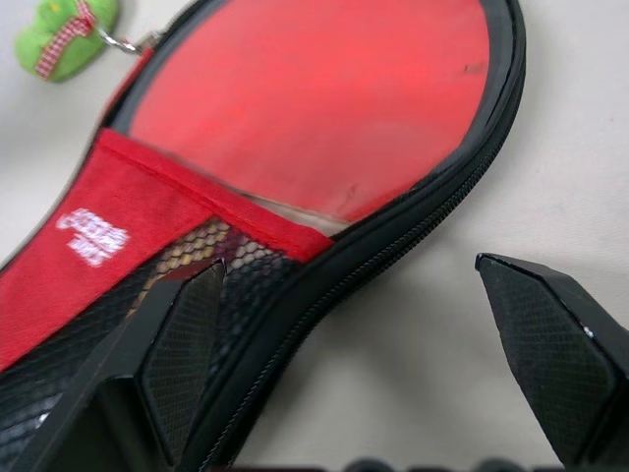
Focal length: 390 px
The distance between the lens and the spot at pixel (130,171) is 6 inches.
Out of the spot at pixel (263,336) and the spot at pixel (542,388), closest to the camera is the spot at pixel (542,388).
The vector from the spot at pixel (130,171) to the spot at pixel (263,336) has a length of 4 inches.
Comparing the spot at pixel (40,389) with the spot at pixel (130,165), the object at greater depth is the spot at pixel (130,165).
